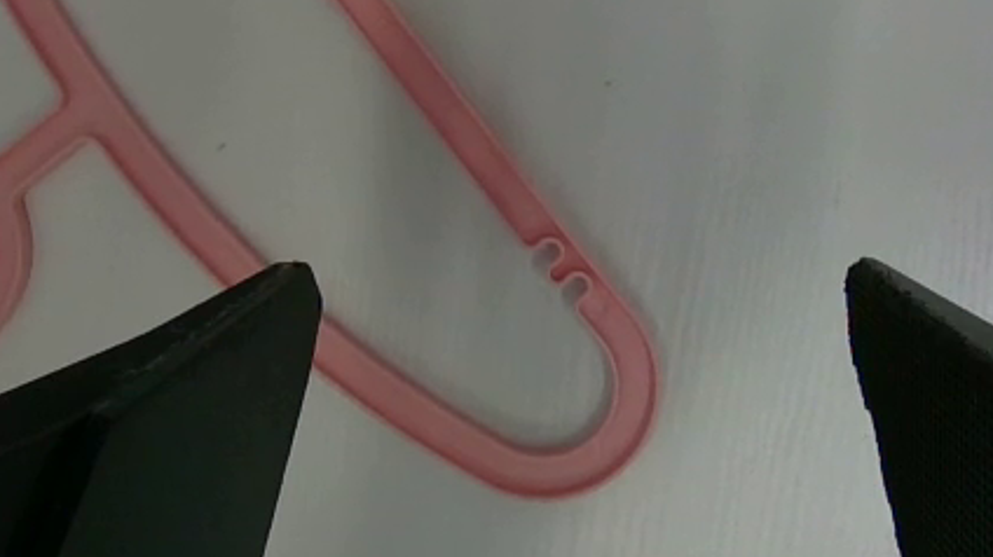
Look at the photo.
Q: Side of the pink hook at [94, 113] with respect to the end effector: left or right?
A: Left
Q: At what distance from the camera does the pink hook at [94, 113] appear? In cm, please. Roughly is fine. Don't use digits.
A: Thirty-two centimetres
